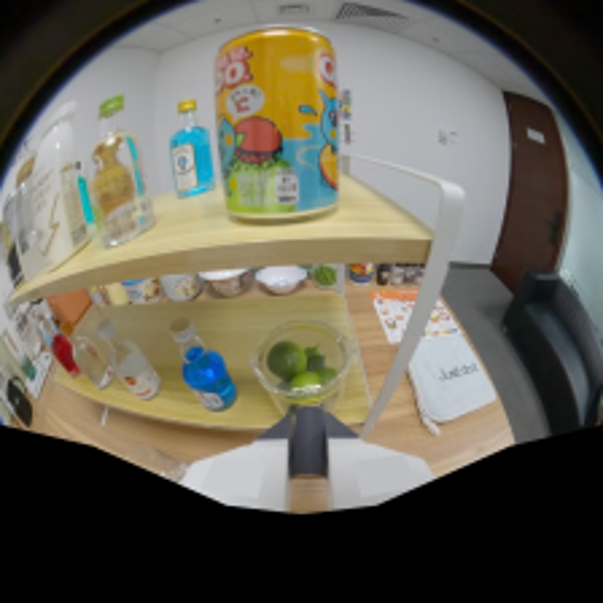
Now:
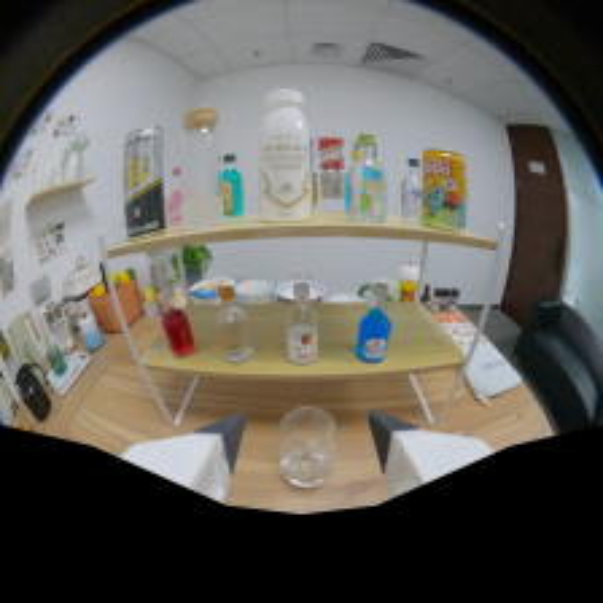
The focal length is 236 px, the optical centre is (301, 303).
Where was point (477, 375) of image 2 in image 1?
[429, 387]
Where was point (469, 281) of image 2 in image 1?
[456, 238]
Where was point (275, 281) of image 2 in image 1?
hidden
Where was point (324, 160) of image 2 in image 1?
hidden
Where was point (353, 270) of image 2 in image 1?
hidden
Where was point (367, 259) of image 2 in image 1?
hidden
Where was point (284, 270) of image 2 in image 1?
hidden
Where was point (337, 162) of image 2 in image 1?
hidden
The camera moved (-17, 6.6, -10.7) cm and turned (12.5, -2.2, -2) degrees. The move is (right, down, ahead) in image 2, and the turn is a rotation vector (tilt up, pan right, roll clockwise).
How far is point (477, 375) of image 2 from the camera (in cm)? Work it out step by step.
In image 1: (429, 387)
Lens distortion: too large to triangulate
Depth ≈ 40.6 cm
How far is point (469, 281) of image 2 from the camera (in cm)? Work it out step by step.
In image 1: (456, 238)
Lens distortion: too large to triangulate
Depth ≈ 212.0 cm
